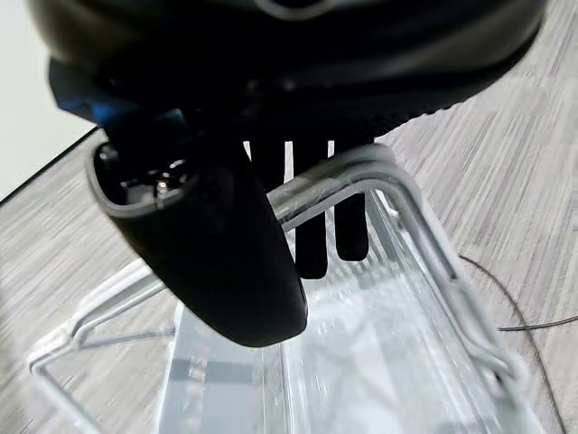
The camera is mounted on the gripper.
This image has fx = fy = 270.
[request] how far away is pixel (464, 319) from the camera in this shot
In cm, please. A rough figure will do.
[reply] About 15cm.
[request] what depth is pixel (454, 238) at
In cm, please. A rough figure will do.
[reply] About 72cm.
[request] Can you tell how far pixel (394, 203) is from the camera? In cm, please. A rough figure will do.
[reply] About 10cm.
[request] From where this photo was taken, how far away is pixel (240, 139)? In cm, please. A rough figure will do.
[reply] About 6cm.
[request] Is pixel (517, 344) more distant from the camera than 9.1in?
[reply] Yes.
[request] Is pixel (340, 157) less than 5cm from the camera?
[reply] No.
